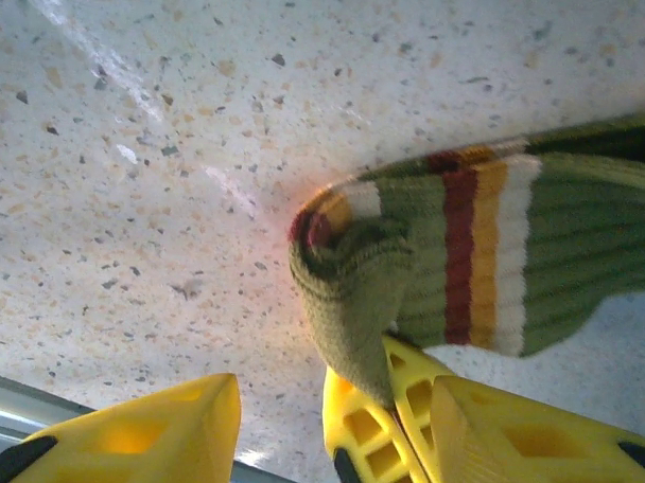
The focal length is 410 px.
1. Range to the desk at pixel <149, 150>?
10 cm from the camera.
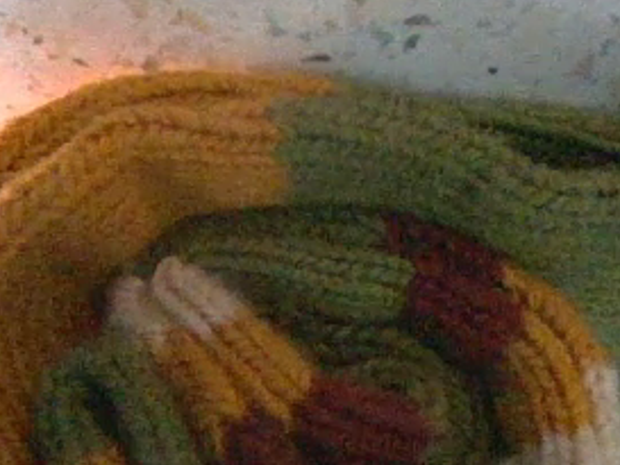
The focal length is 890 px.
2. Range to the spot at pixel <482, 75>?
7 cm from the camera.
